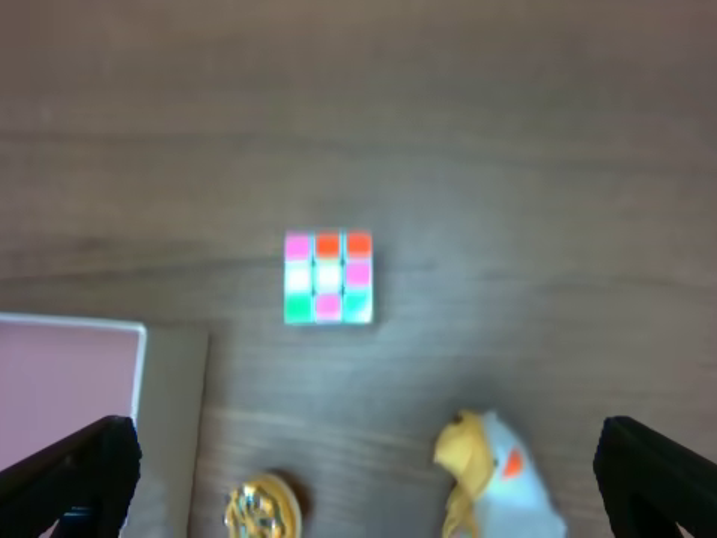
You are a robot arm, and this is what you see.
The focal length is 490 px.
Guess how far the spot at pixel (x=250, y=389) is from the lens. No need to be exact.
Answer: Around 35 centimeters
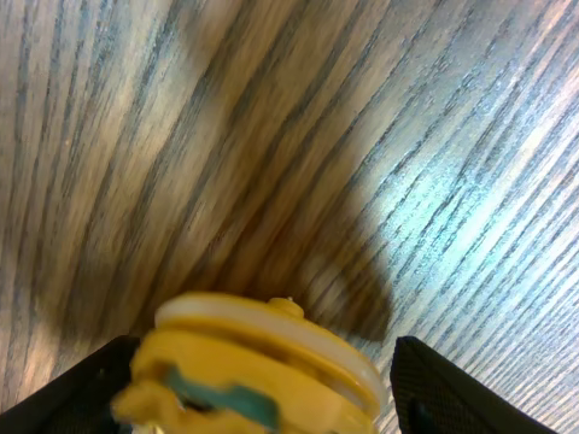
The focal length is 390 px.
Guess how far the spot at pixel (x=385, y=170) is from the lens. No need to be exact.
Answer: Around 8 centimeters
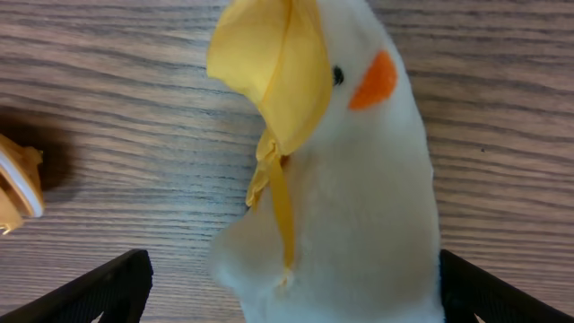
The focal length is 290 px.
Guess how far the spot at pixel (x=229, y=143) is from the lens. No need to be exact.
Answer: Around 13 centimeters
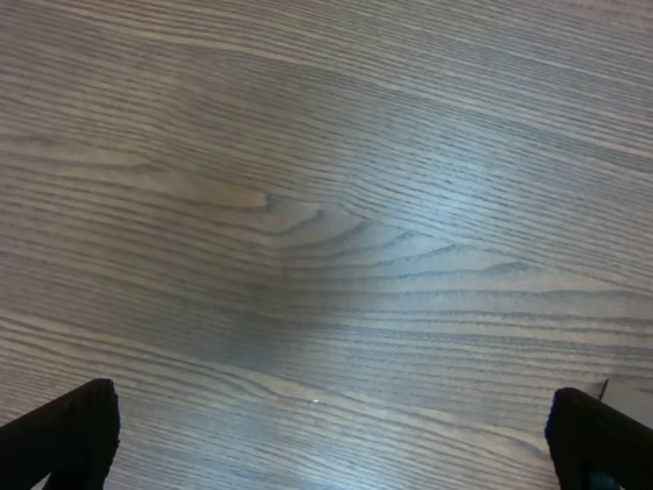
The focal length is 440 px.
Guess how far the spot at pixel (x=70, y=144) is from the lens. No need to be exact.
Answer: Around 30 centimeters
